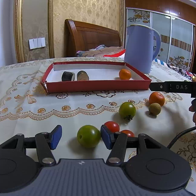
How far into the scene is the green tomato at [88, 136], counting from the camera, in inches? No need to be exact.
6

